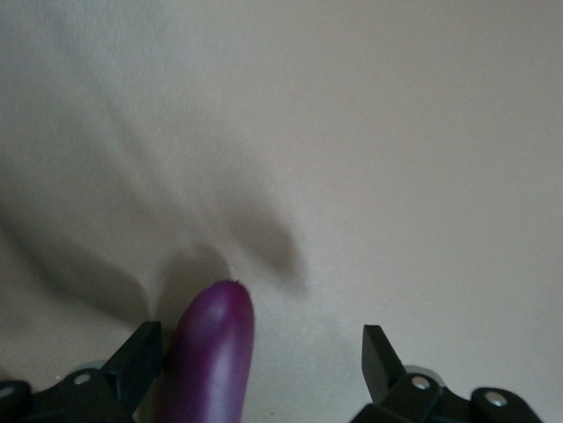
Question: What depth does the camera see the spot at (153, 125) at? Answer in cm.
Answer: 14.3

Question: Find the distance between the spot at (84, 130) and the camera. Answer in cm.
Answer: 13.6

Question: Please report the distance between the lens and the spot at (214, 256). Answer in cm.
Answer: 16.2

